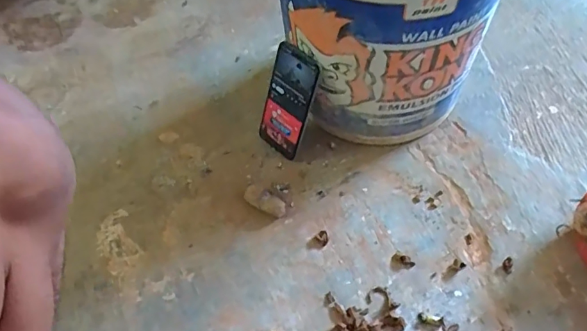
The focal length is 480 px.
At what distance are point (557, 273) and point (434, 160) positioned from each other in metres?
0.21

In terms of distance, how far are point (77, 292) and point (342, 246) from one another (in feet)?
1.12

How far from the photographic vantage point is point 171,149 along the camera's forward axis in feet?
2.37

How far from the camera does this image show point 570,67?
0.76 meters

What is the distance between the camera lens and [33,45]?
0.84 meters

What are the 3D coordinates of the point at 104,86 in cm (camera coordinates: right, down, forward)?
(-30.9, -12.9, 78.3)

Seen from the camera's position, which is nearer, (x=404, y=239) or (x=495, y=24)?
(x=404, y=239)

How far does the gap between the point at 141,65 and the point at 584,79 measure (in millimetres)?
708

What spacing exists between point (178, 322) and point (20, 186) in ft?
1.27

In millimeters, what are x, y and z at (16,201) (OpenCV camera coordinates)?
(-140, 18, 243)

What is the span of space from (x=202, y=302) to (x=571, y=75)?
2.135ft

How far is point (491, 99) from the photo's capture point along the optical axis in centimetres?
73.7

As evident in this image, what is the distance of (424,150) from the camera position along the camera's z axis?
2.300 feet

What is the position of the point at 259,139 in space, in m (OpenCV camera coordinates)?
(-0.051, -0.038, 0.708)

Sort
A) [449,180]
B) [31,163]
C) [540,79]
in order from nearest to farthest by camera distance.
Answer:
[31,163] → [449,180] → [540,79]

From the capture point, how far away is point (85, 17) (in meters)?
0.88

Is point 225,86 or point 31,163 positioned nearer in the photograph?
point 31,163

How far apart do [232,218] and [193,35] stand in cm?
35.3

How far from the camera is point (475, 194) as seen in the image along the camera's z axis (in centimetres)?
65.8

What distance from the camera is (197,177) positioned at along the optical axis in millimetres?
687

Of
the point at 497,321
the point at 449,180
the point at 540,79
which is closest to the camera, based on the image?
the point at 497,321

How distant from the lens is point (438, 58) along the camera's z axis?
56.1cm
